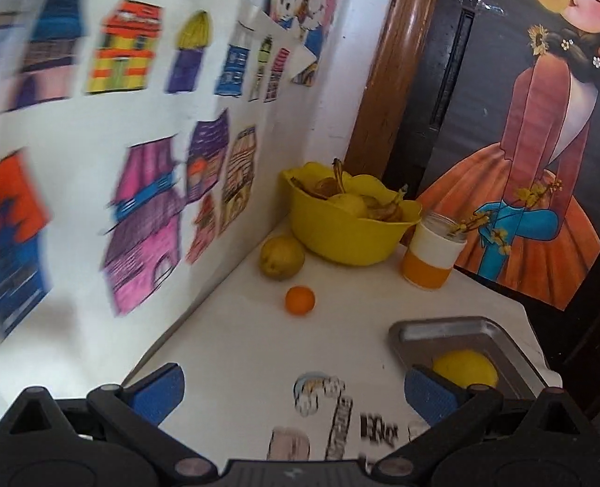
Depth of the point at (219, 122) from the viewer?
23.5cm
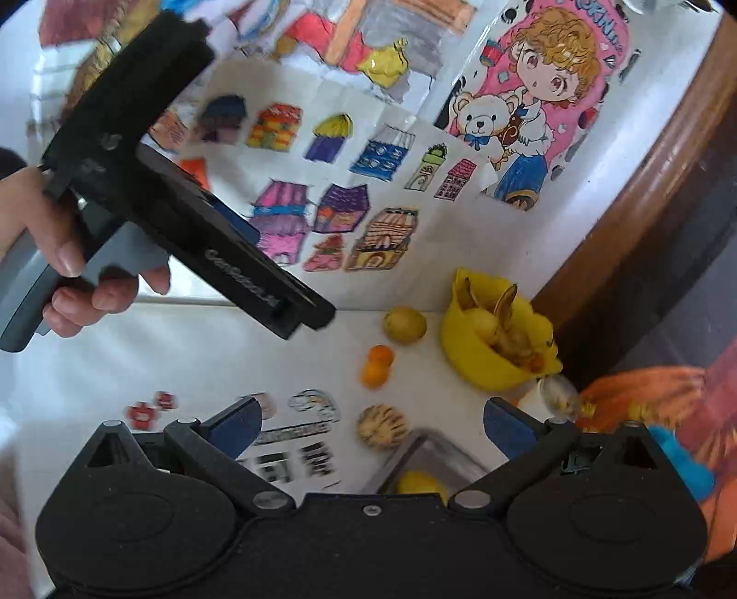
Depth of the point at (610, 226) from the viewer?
43.6cm
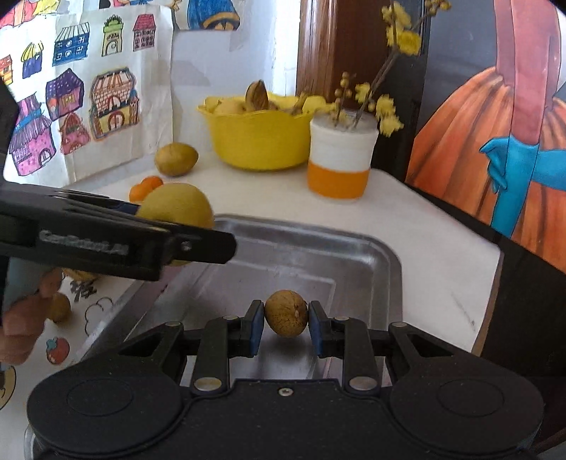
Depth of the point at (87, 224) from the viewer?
6.9cm
